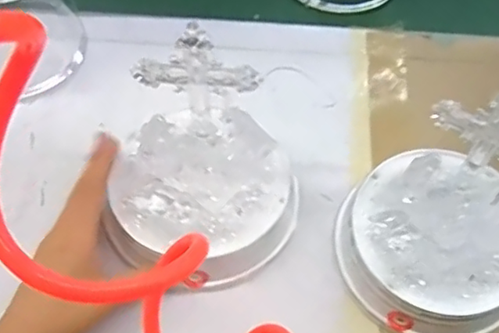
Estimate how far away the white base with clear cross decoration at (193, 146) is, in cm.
40.9
